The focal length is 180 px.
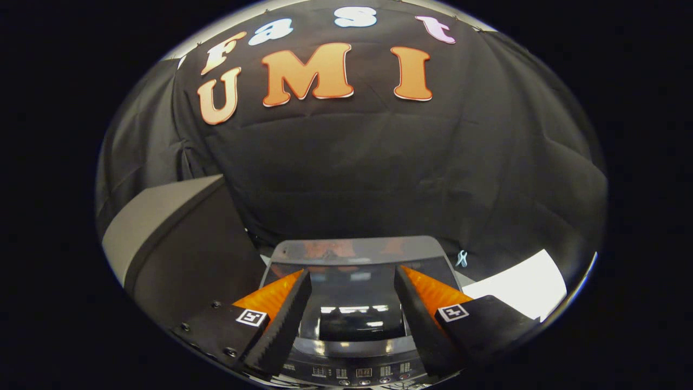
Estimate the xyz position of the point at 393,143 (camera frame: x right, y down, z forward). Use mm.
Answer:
(168, -270, 657)

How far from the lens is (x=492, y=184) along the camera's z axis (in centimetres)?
71.5

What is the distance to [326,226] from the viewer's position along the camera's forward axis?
0.926 metres

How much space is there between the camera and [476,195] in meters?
0.756

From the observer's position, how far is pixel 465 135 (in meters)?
0.611

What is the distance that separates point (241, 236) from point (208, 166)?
0.857 meters

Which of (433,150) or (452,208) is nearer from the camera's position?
(433,150)

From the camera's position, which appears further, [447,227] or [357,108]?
[447,227]

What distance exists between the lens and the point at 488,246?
85.5 cm

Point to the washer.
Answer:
(352, 346)

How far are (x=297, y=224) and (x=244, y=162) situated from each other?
18.68 inches

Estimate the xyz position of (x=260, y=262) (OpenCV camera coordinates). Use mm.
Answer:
(-198, 152, 332)

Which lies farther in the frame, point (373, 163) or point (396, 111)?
point (373, 163)

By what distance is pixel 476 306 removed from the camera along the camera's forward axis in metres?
0.060

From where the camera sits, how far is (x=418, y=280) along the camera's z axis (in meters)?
0.119

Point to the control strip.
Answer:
[357,372]

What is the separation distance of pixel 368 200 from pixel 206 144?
3.160ft

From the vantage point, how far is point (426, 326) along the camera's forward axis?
6.1 cm

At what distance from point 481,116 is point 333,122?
666mm
